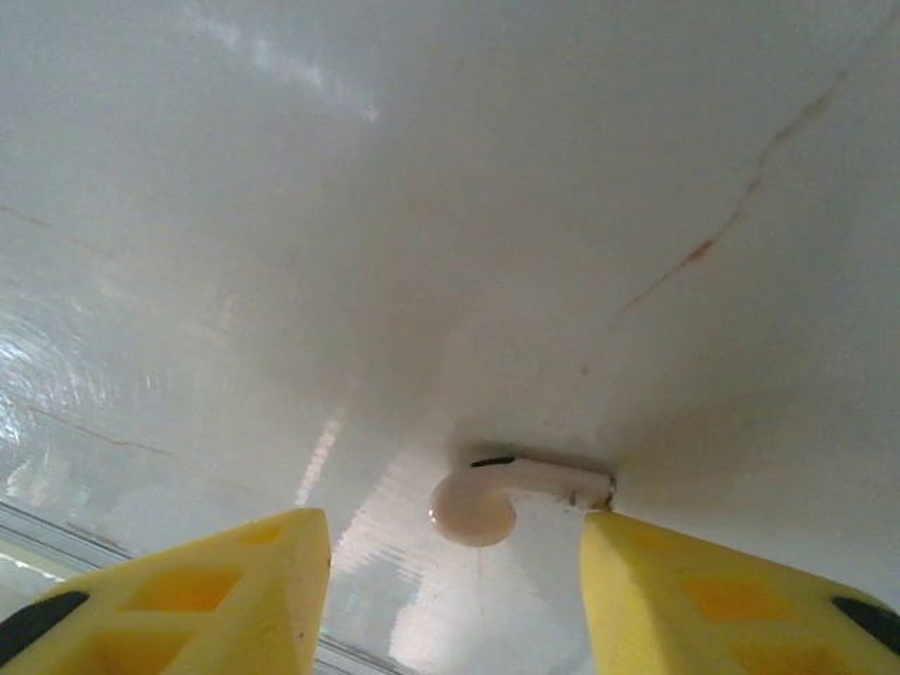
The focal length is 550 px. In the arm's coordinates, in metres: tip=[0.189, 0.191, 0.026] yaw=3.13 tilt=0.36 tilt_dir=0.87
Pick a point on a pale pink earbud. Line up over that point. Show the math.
Pale pink earbud: at (485, 499)
Going straight down, the gripper lands at: (464, 499)
Gap right in the image: about 0.004 m
Gap up in the image: about 0.000 m
Image right, in the arm's axes = (cos(yaw), sin(yaw)) = (cos(3.13), sin(3.13)) = (-1.000, 0.012)
Image up, in the arm's axes = (-sin(yaw), cos(yaw)) = (-0.012, -1.000)
Move = gap right * image right + gap up * image up = 0.004 * (-1.000, 0.012) + 0.000 * (-0.012, -1.000) = (-0.004, 0.000) m
Goal = tip + move = (0.189, 0.191) + (-0.004, 0.000) = (0.185, 0.191) m
Distance to move = sqrt((-0.004)^2 + 0.000^2) = 0.004 m
Lined up before moving (within 0.02 m)? 0.004 < 0.02, so yes
